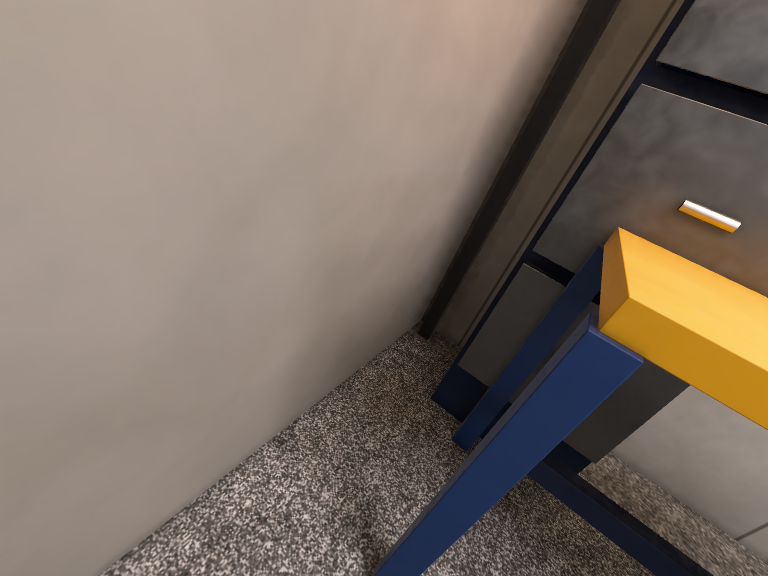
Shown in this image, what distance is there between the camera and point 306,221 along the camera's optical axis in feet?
1.789

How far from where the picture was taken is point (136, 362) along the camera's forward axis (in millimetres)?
429

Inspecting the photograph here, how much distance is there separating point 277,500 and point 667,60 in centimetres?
127.9

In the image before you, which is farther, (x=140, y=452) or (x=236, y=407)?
(x=236, y=407)

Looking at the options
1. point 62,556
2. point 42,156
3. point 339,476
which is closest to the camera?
point 42,156

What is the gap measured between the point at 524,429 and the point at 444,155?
64.4 centimetres

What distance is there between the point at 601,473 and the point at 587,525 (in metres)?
0.275

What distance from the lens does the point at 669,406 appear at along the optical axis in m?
1.234

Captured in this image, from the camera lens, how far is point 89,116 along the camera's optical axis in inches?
10.32

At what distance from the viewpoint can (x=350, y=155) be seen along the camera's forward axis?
0.542 metres

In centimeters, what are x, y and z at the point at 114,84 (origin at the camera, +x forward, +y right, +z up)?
(26.3, -21.0, 15.9)

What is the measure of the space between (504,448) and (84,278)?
52.9cm

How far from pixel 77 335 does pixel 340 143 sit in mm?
399

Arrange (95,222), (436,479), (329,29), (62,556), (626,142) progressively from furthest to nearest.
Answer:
(436,479), (626,142), (62,556), (329,29), (95,222)

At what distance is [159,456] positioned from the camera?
578mm

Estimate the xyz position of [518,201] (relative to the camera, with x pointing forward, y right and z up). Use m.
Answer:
(1.313, 0.522, 0.336)

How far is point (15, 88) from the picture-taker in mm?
224

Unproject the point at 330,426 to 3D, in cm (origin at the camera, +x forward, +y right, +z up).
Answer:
(105.1, -16.6, -43.1)

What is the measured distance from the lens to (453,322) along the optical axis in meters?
1.614

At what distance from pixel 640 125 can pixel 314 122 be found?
69.1cm

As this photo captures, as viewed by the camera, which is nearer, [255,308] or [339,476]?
[255,308]

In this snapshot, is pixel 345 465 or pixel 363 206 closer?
pixel 363 206

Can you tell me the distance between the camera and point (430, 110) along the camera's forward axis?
0.662m
